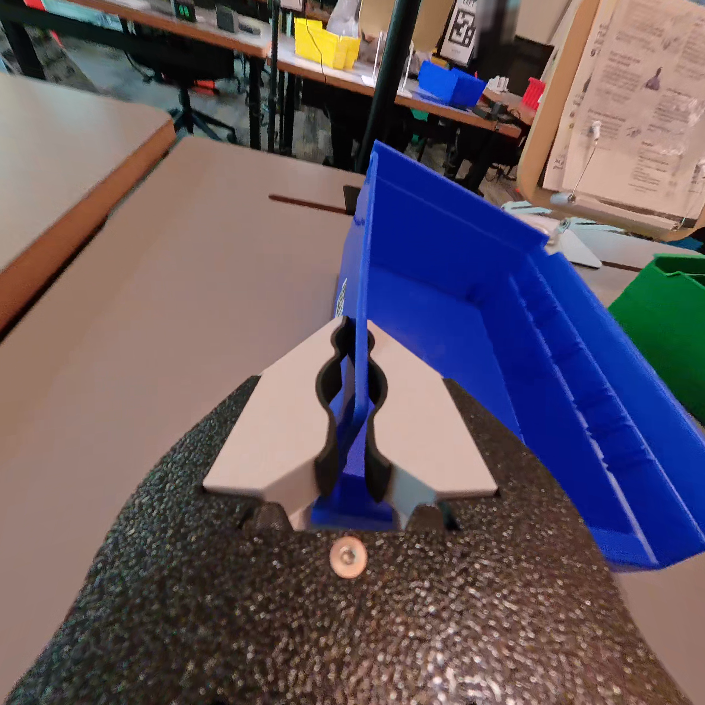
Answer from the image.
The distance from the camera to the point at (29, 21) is 112.8cm.
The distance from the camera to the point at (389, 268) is 34.5cm.
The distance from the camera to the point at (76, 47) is 288.8cm.
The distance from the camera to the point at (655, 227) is 45.0cm.
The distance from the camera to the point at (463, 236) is 32.4cm.
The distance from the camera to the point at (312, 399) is 8.8cm.
